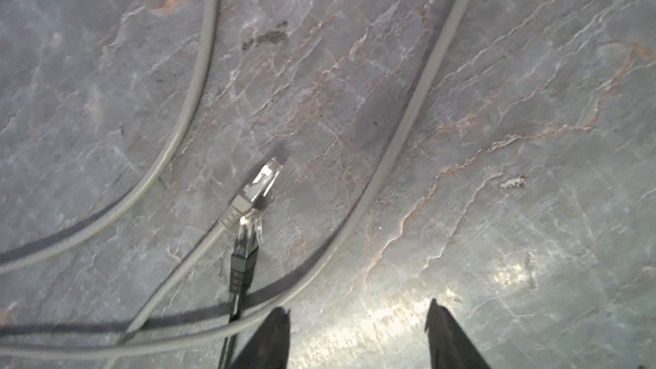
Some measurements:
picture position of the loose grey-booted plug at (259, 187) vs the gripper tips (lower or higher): higher
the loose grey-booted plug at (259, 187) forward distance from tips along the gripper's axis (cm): 7
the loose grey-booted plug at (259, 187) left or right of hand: left
